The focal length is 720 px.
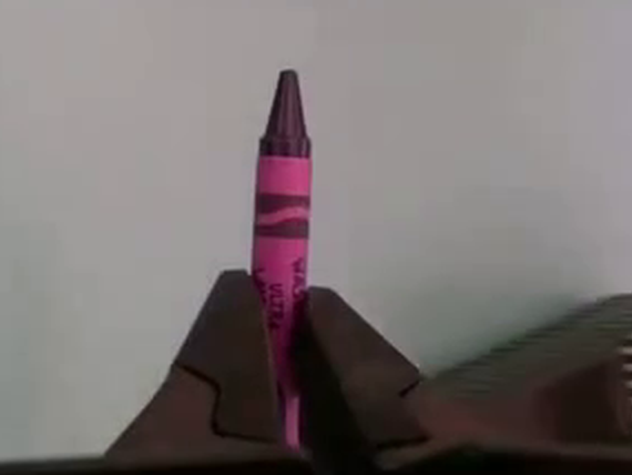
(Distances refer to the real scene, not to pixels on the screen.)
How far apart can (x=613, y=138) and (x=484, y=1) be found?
0.080 metres

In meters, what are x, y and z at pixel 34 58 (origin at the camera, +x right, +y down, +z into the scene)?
(-0.077, -0.049, 0.187)

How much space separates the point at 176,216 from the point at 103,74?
0.046 m

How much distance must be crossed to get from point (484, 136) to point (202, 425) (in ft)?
0.723

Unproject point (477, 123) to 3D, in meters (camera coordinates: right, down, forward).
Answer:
(0.056, -0.041, 0.266)

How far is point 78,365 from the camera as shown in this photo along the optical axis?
198 mm

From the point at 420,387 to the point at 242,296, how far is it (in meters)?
0.031

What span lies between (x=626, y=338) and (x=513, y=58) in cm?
10.4

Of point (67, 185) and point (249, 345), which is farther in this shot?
point (67, 185)

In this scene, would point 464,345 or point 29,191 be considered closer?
point 29,191

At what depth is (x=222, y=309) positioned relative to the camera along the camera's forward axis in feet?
0.307

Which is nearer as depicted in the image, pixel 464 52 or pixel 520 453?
pixel 520 453

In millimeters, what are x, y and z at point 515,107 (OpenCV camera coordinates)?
(72, -48, 275)

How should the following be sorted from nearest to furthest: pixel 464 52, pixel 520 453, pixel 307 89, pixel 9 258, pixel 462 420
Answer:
pixel 520 453 → pixel 462 420 → pixel 9 258 → pixel 307 89 → pixel 464 52

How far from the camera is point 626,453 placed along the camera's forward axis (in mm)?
42

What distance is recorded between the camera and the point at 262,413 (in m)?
0.069

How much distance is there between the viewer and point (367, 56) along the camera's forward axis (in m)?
0.242

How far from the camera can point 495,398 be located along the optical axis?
22.5 cm

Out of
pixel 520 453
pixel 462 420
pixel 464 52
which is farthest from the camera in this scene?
pixel 464 52

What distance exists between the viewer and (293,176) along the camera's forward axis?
3.91 inches

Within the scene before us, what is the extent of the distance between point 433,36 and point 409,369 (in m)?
0.196

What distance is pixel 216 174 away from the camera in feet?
0.709

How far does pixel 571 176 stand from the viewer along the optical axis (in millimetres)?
290
